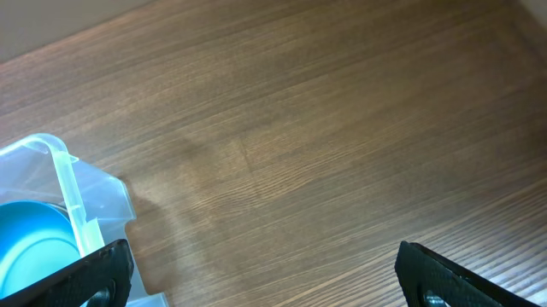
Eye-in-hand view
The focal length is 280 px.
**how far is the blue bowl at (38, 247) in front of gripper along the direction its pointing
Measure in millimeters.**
185

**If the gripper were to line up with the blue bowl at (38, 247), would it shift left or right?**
left

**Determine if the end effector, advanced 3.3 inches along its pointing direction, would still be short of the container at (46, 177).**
yes

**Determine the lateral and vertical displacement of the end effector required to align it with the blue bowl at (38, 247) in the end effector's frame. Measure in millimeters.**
left: 287, down: 176

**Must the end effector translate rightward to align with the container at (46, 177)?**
no

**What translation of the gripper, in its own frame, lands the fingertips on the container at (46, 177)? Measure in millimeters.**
left: 258, down: 85, forward: 199

